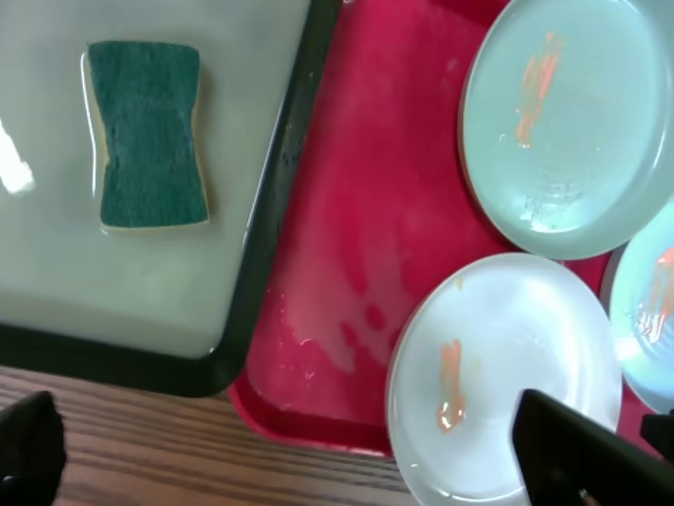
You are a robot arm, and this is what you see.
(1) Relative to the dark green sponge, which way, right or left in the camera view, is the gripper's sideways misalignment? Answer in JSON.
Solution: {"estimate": "right"}
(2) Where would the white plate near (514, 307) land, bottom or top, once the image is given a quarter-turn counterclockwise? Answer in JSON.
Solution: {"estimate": "top"}
